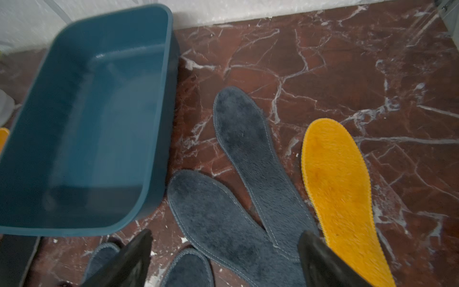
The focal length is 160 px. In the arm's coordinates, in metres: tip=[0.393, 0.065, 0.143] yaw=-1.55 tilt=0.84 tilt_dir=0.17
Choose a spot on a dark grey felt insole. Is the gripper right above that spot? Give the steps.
Dark grey felt insole: pixel (220, 230)
Spot straight below the gripper: (241, 222)
Offset right in the image ≈ -0.027 m
Offset up in the image ≈ -0.009 m
Image right, in the arm's axes = (cos(yaw), sin(yaw)) = (cos(-1.55), sin(-1.55)) = (0.021, -1.000)
Image up, in the arm's axes = (-sin(yaw), cos(yaw)) = (1.000, 0.021)
Move = offset right × image right + offset up × image up = -0.027 × (0.021, -1.000) + (-0.009) × (1.000, 0.021) = (-0.010, 0.027) m
New position = tip + move = (0.393, 0.065) + (-0.010, 0.027) = (0.383, 0.092) m
Distance to move = √((-0.010)² + 0.027²) = 0.029 m
Lined up (within 0.02 m)? 0.029 ≥ 0.02, so no
